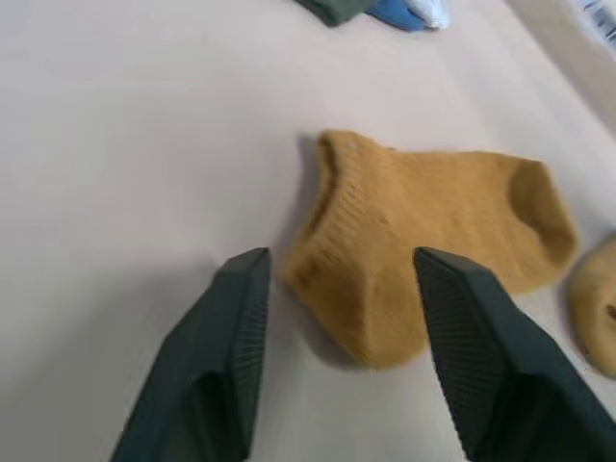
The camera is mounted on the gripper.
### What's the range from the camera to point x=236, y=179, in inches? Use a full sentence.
Point x=236, y=179 has a depth from the camera of 4.9in.

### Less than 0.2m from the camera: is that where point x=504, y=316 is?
yep

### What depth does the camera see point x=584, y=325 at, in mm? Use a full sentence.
Along the camera's viewing axis, point x=584, y=325 is 186mm out.

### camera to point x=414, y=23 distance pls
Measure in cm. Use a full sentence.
Point x=414, y=23 sits 24.8cm from the camera.

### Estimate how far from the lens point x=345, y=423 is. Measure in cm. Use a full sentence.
The estimated depth of point x=345, y=423 from the camera is 10.4cm.

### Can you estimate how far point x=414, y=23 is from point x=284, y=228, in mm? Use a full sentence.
The direct distance between point x=284, y=228 and point x=414, y=23 works out to 201mm.

